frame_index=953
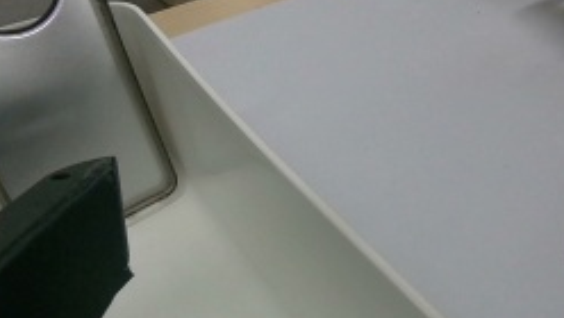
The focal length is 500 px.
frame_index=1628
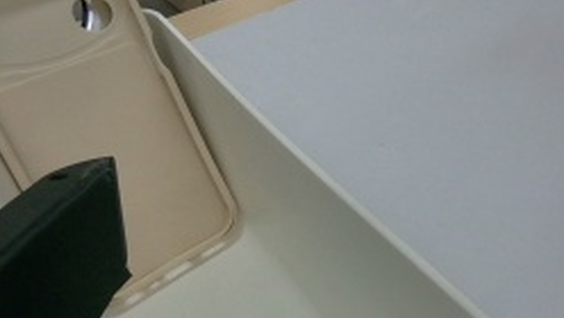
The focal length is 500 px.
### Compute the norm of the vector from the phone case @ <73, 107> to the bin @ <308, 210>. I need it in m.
0.127

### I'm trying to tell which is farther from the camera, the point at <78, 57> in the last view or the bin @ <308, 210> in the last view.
point at <78, 57> in the last view

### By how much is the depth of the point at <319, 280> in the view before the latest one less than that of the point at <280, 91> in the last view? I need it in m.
0.192

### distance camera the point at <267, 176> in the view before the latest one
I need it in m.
0.170

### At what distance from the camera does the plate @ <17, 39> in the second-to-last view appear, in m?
0.229

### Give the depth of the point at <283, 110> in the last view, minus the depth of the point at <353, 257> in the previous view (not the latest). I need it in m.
0.206

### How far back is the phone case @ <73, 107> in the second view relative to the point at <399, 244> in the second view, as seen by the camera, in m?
0.097

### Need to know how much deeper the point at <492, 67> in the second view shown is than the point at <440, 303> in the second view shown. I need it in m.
0.234

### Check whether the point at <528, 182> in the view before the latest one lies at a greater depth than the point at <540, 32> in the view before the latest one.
no

